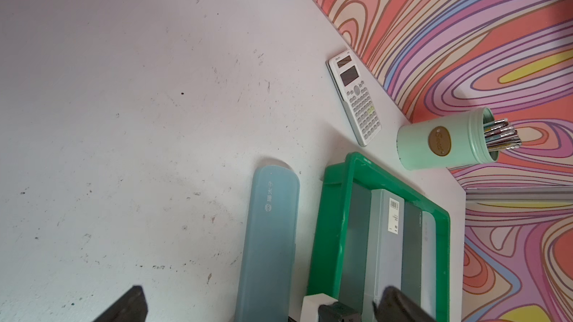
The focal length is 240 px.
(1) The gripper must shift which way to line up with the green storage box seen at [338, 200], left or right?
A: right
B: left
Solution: A
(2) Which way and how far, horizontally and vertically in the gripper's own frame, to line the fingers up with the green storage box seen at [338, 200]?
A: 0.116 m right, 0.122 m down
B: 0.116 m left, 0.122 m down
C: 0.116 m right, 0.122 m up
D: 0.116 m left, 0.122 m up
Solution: A
